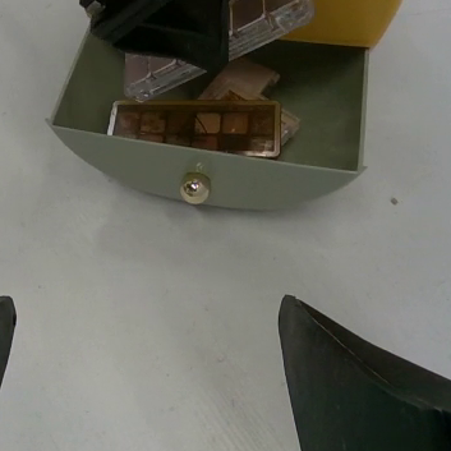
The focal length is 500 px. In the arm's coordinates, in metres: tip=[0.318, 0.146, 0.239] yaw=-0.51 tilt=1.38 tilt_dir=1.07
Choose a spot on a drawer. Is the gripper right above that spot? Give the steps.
Drawer: at (129, 159)
Spot straight below the gripper: (167, 430)
Error right in the image ≈ -0.028 m
Error up in the image ≈ 0.178 m
Image right, in the arm's axes = (cos(yaw), sin(yaw)) = (cos(-0.51), sin(-0.51)) = (0.873, -0.488)
Image up, in the arm's axes = (-sin(yaw), cos(yaw)) = (0.488, 0.873)
Move = error right × image right + error up × image up = -0.028 × (0.873, -0.488) + 0.178 × (0.488, 0.873) = (0.062, 0.169) m
Target = tip + move = (0.318, 0.146) + (0.062, 0.169) = (0.380, 0.315) m
Distance to move = √(0.062² + 0.169²) = 0.180 m
Lined up (within 0.02 m)? 0.180 ≥ 0.02, so no
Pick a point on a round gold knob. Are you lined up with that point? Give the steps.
Round gold knob: at (194, 185)
Spot straight below the gripper: (167, 430)
Error right in the image ≈ 0.020 m
Error up in the image ≈ 0.158 m
Image right, in the arm's axes = (cos(yaw), sin(yaw)) = (cos(-0.51), sin(-0.51)) = (0.873, -0.488)
Image up, in the arm's axes = (-sin(yaw), cos(yaw)) = (0.488, 0.873)
Move = error right × image right + error up × image up = 0.020 × (0.873, -0.488) + 0.158 × (0.488, 0.873) = (0.095, 0.128) m
Target = tip + move = (0.318, 0.146) + (0.095, 0.128) = (0.413, 0.274) m
Distance to move = √(0.095² + 0.128²) = 0.159 m
Lined up (within 0.02 m)? 0.159 ≥ 0.02, so no
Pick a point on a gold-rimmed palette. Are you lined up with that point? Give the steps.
Gold-rimmed palette: at (194, 124)
Spot straight below the gripper: (167, 430)
Error right in the image ≈ 0.020 m
Error up in the image ≈ 0.210 m
Image right, in the arm's axes = (cos(yaw), sin(yaw)) = (cos(-0.51), sin(-0.51)) = (0.873, -0.488)
Image up, in the arm's axes = (-sin(yaw), cos(yaw)) = (0.488, 0.873)
Move = error right × image right + error up × image up = 0.020 × (0.873, -0.488) + 0.210 × (0.488, 0.873) = (0.120, 0.174) m
Target = tip + move = (0.318, 0.146) + (0.120, 0.174) = (0.438, 0.320) m
Distance to move = √(0.120² + 0.174²) = 0.211 m
Lined up (within 0.02 m)? 0.211 ≥ 0.02, so no
